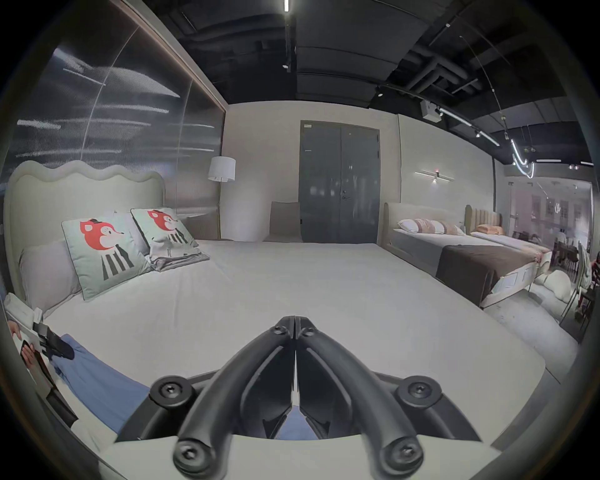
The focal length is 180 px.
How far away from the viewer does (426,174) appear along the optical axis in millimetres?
2800

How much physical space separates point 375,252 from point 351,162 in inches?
86.64

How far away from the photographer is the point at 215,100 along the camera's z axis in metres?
2.077

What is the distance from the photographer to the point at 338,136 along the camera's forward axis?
106.47 inches

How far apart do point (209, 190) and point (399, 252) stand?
3.100 m

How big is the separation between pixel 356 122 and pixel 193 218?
10.142 ft

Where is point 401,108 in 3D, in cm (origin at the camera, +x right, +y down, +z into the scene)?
(206.0, -269.9, 255.7)

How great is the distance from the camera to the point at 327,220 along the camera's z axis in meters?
2.993

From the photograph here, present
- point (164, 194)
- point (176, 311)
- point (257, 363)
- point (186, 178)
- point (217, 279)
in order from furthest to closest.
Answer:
point (186, 178), point (164, 194), point (217, 279), point (176, 311), point (257, 363)

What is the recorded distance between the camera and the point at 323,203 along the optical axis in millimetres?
2935

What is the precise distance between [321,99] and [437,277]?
3.267 meters

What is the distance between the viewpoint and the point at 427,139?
265.2 cm

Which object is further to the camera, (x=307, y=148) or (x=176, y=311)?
(x=307, y=148)

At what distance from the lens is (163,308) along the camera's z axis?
423 mm

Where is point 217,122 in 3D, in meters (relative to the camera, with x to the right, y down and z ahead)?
(-1.398, -2.027, 2.378)

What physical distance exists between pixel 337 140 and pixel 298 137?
664 millimetres

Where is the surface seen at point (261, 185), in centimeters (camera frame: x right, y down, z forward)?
(-65.2, -93.6, 283.8)

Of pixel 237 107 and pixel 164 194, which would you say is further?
pixel 237 107

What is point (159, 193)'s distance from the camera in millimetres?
1277

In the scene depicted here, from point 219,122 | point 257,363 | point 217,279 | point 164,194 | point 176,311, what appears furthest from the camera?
point 219,122

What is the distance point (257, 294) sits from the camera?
22.94 inches

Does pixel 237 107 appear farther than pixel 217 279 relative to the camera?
Yes

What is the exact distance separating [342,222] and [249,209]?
1595 millimetres
